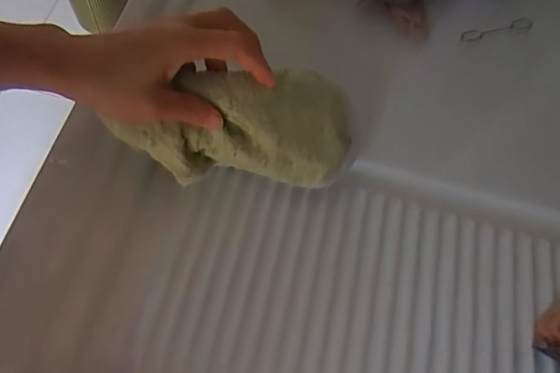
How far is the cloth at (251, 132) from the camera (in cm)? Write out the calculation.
Opposite edges: (106, 127), (350, 127)
Real size: about 18.4 cm
Size in pixels = 350 - 106 = 244 px
Focal length: about 520 px
Depth = focal length * real size / size in pixels = 520 * 18.4 / 244 = 39.2 cm
